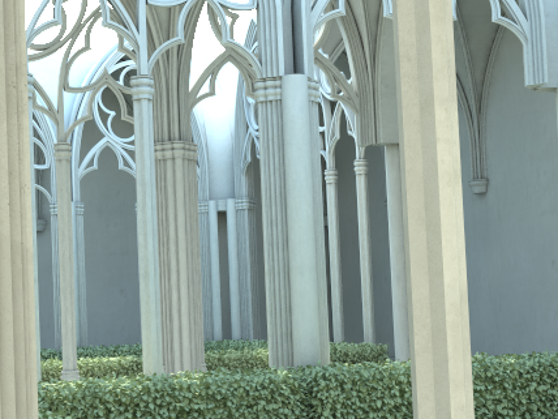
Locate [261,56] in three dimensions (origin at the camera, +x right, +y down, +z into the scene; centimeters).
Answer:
(-20, -167, 1273)

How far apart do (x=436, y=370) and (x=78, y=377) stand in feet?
43.2

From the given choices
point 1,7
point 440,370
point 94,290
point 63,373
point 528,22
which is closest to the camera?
point 1,7

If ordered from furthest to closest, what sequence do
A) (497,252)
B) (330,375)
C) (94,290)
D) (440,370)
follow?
(94,290), (497,252), (330,375), (440,370)

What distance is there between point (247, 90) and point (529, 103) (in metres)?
7.29

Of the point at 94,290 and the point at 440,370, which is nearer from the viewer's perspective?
the point at 440,370

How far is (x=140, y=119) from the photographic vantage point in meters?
12.2

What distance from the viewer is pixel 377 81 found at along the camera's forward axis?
1830cm

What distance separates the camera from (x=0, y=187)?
126 inches

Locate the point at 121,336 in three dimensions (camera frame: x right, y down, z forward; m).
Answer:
(-4.03, 3.24, 29.39)

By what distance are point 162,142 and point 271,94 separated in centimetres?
460

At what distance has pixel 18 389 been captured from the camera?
126 inches

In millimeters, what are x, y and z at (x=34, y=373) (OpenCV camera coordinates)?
(-699, 470, 3260)

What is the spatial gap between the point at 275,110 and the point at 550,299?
11076mm

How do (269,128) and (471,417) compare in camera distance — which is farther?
(269,128)

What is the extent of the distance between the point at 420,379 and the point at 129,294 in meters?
26.3

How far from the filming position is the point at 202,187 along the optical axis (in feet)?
85.7

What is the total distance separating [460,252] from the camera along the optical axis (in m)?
3.78

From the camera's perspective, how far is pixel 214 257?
84.7 feet

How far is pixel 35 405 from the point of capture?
325cm

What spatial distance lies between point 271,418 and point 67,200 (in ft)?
20.7

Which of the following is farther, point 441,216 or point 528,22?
point 528,22

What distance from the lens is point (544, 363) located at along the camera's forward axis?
12454mm
